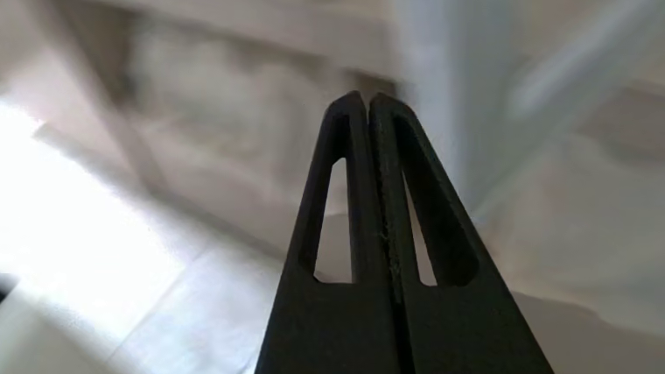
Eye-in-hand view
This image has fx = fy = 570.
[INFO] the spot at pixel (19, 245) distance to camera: 1.85 m
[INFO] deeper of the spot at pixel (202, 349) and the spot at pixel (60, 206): the spot at pixel (60, 206)
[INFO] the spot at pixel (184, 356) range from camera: 1.48 m
